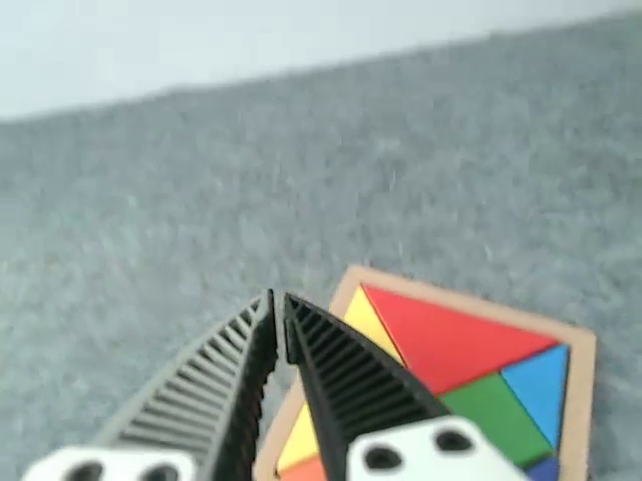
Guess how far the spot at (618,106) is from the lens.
327 mm
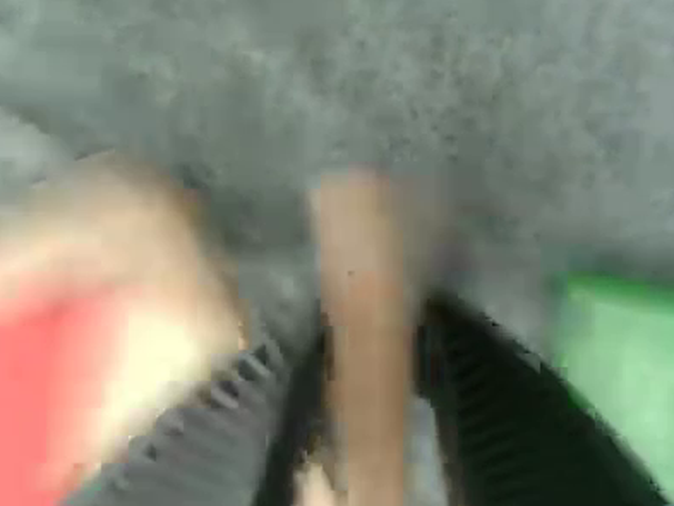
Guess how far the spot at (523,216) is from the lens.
117 mm
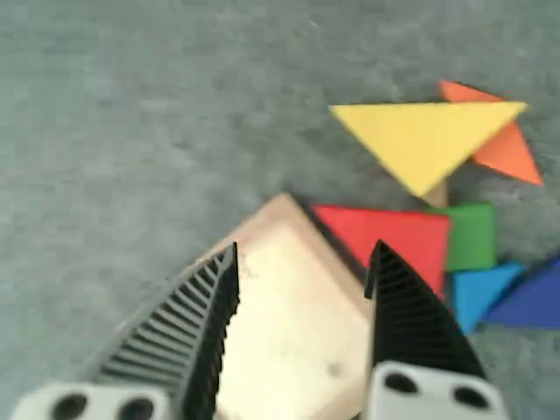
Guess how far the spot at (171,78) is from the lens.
241 mm
